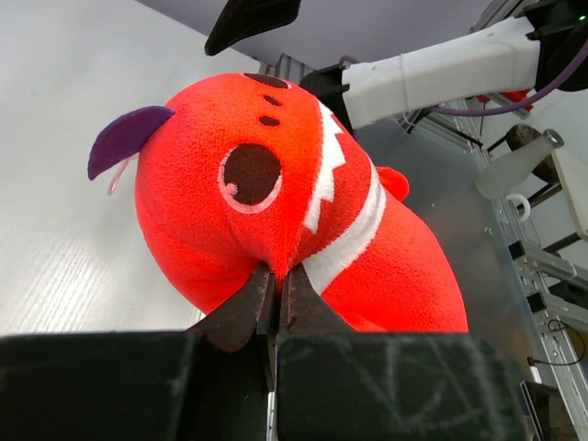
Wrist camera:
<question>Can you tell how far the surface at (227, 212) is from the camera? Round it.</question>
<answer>5 inches</answer>
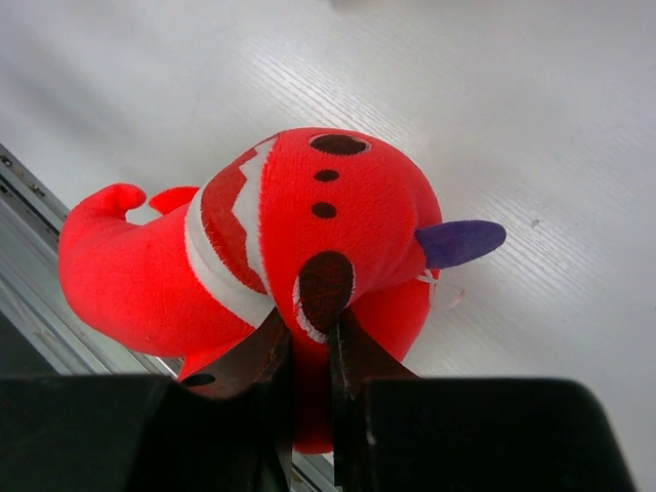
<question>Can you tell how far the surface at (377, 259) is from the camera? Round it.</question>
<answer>5 inches</answer>
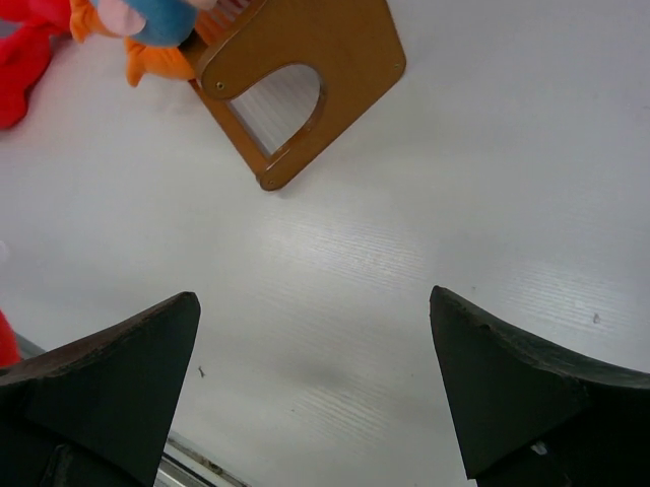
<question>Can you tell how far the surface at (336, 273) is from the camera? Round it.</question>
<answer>15 inches</answer>
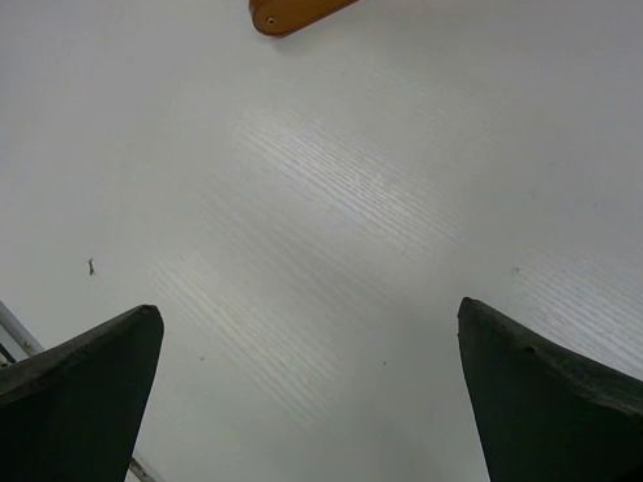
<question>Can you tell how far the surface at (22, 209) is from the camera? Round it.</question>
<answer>16 inches</answer>
